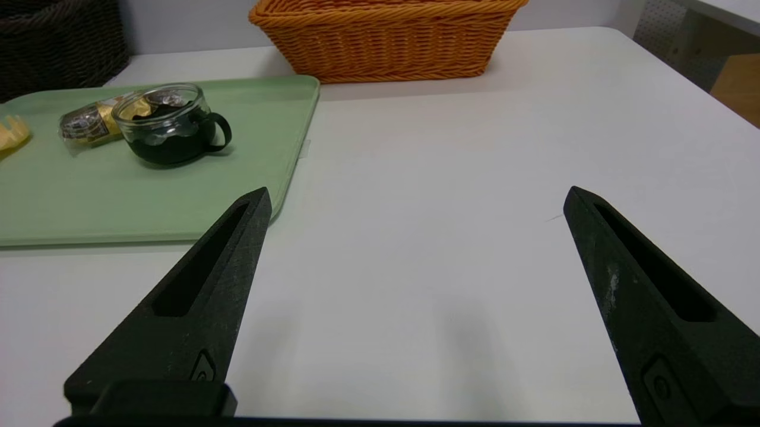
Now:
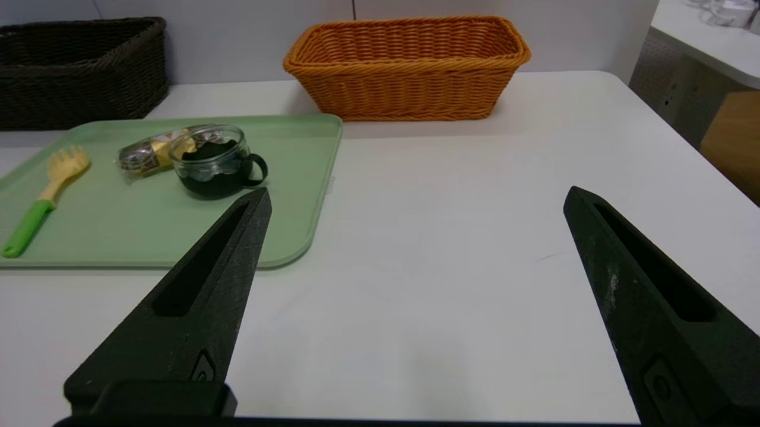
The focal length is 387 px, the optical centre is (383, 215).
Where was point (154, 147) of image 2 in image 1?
[101, 112]
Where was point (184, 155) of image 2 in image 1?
[134, 118]
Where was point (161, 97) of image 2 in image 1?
[120, 66]
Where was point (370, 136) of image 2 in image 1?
[350, 97]
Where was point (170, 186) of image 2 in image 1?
[121, 155]
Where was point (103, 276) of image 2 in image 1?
[31, 256]
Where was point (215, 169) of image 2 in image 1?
[169, 132]
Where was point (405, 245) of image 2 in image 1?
[391, 209]
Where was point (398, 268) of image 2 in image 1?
[383, 235]
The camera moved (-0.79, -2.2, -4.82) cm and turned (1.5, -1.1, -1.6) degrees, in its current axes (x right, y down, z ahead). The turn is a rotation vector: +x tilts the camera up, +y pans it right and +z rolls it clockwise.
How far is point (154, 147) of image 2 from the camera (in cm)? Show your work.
Match in image 1: (101, 112)
Lens distortion: small
With the camera's turn undone = (101, 112) rotated by (-1.5, 1.1, 1.6) degrees = (117, 117)
Shift in x = 117 - 154 = -37 px
Pixels from centre = 117 - 383 = -266 px
Depth = (focal length * move right - pixels from centre * move ahead) / shift = (387 * (-0.79) - (-266) * (-4.82)) / (-37) = (-305.73 - 1282.12) / (-37) = -1587.85 / (-37) = 42.9 cm
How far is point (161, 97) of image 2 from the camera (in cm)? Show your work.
Match in image 1: (120, 66)
Lens distortion: small
With the camera's turn undone = (120, 66) rotated by (-1.5, 1.1, 1.6) degrees = (137, 72)
Shift in y = 72 - 97 = -25 px
Pixels from centre = 72 - 215 = -143 px
Depth = (focal length * move down - pixels from centre * move ahead) / shift = (387 * (-2.2) - (-143) * (-4.82)) / (-25) = (-851.4 - 689.26) / (-25) = -1540.66 / (-25) = 61.6 cm
